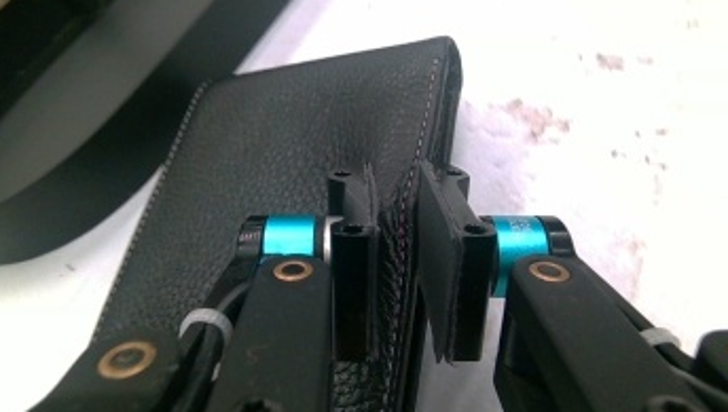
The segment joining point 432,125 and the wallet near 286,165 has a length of 1.6 inches.
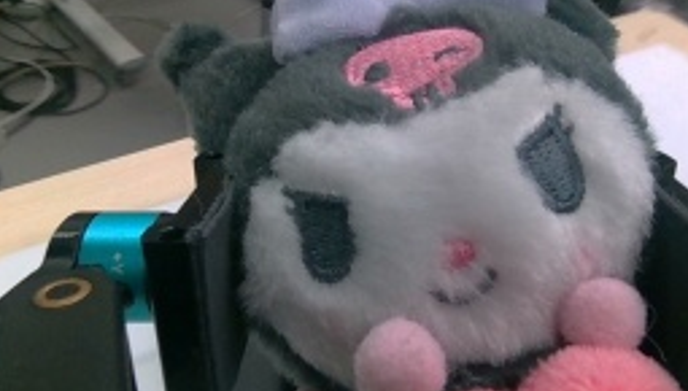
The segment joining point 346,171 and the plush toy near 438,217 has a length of 0.5 inches.
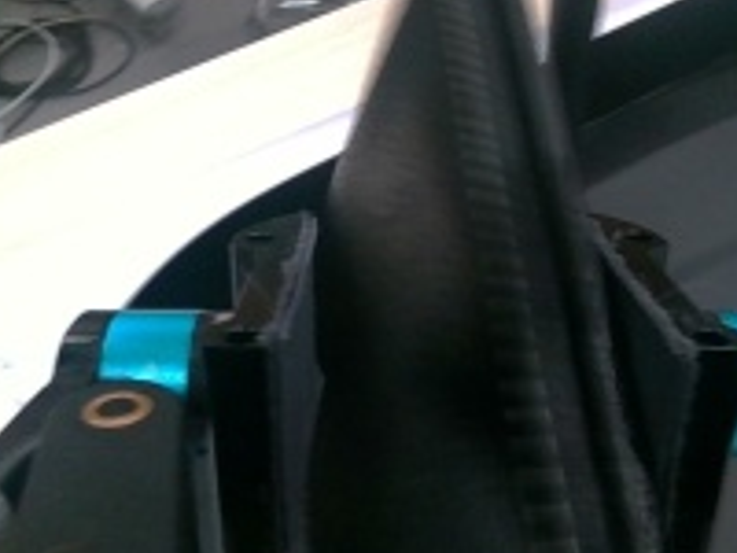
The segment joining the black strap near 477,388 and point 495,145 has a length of 1.2 inches.
